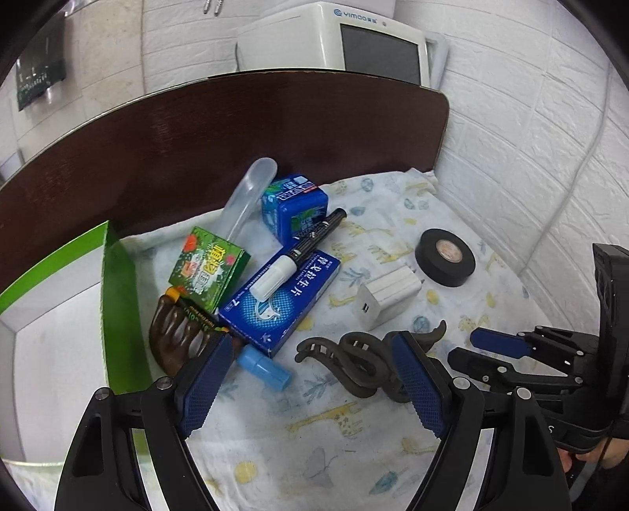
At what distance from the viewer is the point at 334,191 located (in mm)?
337

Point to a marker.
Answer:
(299, 252)

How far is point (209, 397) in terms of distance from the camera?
7.9cm

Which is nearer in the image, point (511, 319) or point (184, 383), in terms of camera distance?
point (184, 383)

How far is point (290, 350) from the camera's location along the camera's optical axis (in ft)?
0.638

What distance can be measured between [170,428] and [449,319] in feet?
0.808

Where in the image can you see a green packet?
(208,267)

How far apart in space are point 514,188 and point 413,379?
0.355 metres

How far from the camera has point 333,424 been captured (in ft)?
0.509

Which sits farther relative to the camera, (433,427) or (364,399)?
(364,399)

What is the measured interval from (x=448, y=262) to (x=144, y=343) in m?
0.328

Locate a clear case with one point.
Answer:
(248, 193)

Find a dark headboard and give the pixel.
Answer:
(236, 130)

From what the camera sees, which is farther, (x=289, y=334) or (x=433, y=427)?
(x=289, y=334)

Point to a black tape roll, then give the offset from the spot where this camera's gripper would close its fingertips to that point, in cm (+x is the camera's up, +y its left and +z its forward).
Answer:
(445,258), offset (4.2, -15.0, 11.5)

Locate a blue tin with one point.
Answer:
(299, 208)

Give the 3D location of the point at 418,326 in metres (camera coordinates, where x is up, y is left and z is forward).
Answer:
(-0.060, -0.102, 0.213)

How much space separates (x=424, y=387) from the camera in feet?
0.246

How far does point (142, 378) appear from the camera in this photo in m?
0.148

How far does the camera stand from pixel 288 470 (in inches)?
5.05

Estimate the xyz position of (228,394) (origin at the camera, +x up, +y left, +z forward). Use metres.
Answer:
(-0.105, 0.068, 0.165)

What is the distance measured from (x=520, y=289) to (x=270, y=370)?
33.1cm

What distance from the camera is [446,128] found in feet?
1.065
